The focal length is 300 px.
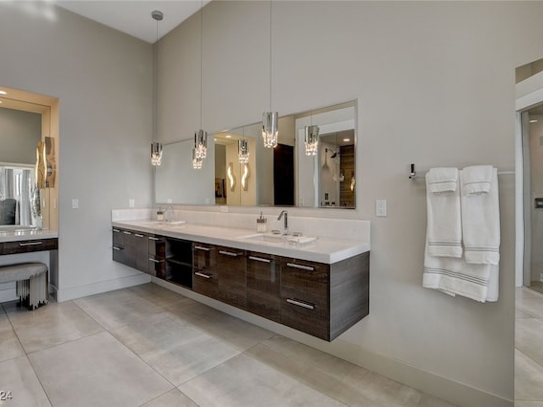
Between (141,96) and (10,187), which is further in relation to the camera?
(141,96)

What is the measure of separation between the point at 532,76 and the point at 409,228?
1.06m

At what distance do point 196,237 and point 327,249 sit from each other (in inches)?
50.0

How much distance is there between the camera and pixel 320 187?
8.36 feet

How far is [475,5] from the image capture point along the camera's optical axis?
1.80 metres

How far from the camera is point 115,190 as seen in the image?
4.02 meters

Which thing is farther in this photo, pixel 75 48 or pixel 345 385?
pixel 75 48

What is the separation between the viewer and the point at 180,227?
331cm

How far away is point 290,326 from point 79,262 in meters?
3.08

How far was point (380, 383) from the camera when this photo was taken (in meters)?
2.07

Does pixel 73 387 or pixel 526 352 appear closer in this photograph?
pixel 526 352

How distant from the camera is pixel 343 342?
7.77ft

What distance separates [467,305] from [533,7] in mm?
1704

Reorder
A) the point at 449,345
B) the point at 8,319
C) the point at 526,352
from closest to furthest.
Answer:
the point at 526,352 < the point at 449,345 < the point at 8,319

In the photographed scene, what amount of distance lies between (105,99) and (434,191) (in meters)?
4.05

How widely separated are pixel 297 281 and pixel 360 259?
0.52 meters

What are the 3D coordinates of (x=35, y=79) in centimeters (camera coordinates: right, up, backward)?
(-273, 143, -335)

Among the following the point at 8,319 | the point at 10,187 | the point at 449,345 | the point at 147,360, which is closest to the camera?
the point at 449,345

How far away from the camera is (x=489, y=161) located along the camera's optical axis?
5.77 feet

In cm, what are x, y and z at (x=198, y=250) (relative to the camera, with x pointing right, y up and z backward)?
(-66, -43, -264)

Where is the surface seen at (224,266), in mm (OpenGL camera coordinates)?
(-388, -511, -2403)

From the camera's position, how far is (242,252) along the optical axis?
2256 mm

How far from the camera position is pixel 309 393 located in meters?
1.94
